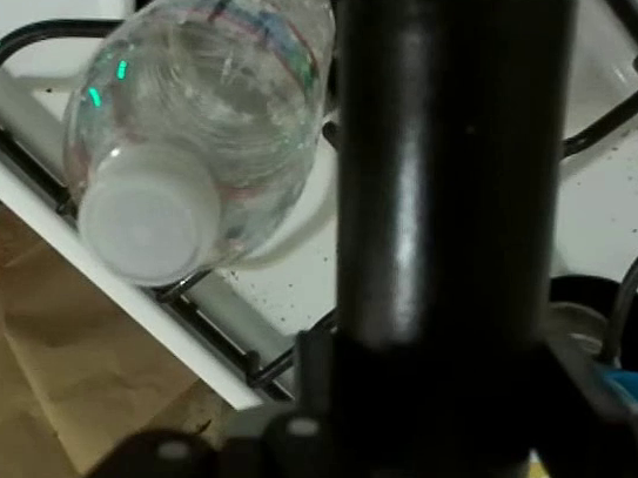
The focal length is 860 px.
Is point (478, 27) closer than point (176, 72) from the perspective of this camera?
Yes

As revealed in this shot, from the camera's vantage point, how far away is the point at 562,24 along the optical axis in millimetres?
139

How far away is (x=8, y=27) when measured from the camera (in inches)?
14.73

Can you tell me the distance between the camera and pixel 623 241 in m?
0.407

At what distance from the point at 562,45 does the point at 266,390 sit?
0.304m

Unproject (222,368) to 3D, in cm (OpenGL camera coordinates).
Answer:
(-4.7, -6.3, -41.5)

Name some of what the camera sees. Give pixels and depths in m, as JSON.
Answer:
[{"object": "bottle", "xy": [452, 163], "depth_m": 0.137}]

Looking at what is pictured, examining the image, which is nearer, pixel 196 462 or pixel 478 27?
pixel 196 462

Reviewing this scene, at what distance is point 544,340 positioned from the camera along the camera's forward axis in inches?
6.23

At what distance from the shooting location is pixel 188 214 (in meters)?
0.172

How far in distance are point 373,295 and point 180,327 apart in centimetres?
27.2

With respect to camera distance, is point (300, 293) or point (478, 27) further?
point (300, 293)

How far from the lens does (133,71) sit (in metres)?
0.196

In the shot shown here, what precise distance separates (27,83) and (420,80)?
291mm

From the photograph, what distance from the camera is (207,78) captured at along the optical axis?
0.195 m

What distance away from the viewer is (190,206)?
172mm

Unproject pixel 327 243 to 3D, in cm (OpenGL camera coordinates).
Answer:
(0.3, -0.3, -41.1)
